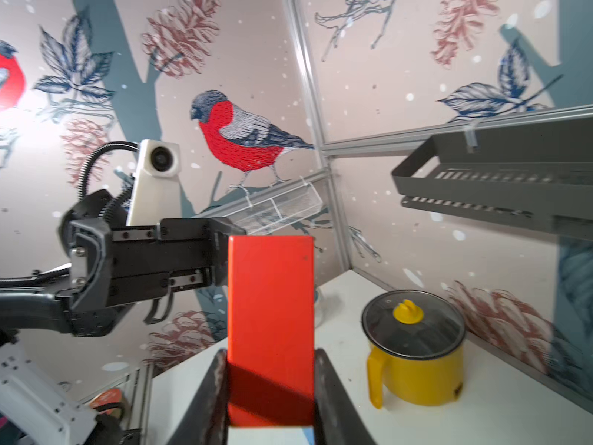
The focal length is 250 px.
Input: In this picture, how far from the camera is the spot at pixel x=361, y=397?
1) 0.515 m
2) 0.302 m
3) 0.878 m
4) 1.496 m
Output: 1) 0.515 m
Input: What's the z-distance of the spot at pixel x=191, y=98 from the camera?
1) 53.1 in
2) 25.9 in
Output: 2) 25.9 in
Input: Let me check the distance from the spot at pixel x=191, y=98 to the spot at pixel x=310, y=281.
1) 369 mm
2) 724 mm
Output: 2) 724 mm
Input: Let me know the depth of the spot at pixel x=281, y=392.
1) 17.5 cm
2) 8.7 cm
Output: 2) 8.7 cm
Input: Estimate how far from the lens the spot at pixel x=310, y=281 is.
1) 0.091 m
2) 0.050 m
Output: 1) 0.091 m
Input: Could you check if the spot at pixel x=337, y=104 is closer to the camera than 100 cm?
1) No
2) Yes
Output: 2) Yes
